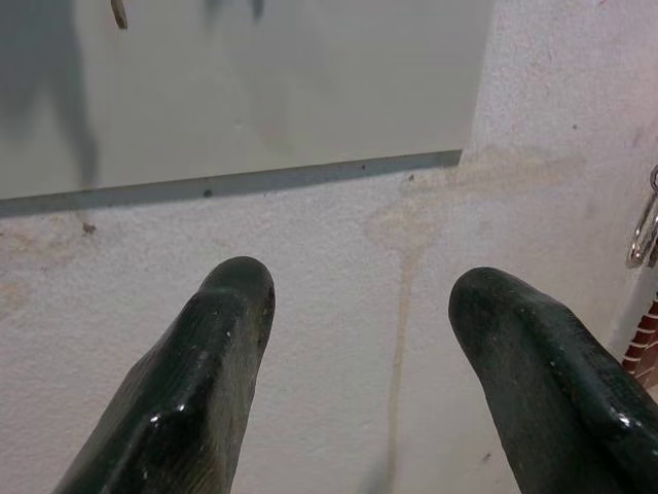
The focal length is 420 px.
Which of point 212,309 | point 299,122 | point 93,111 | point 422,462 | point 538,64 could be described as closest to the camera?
point 212,309

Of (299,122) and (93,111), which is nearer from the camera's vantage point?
(93,111)

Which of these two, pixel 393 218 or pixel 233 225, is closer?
pixel 233 225

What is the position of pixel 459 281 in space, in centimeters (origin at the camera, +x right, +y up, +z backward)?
(3.1, -0.9, -10.2)

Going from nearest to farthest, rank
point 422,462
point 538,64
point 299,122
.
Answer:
point 299,122
point 538,64
point 422,462

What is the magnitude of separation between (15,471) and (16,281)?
0.117m

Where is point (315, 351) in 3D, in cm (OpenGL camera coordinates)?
(-1.2, -6.9, -27.3)

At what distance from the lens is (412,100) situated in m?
0.218

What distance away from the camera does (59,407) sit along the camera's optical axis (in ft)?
0.705

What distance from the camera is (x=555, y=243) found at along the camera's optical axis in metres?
0.335

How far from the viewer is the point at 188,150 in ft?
0.599

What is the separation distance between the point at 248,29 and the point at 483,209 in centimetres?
18.6

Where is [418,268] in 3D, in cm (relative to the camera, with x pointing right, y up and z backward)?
(5.7, -1.5, -27.8)

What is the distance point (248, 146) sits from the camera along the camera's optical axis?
193 millimetres

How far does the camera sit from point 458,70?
0.730 feet

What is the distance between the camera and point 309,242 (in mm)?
233

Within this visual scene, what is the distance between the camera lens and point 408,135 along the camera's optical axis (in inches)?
8.94

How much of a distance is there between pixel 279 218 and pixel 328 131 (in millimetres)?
51

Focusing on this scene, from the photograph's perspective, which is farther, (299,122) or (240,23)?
(299,122)

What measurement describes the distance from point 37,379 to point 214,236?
0.111m

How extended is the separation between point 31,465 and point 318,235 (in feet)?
0.648

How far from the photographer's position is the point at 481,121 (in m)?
0.247

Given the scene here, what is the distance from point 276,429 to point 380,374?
8.5 centimetres
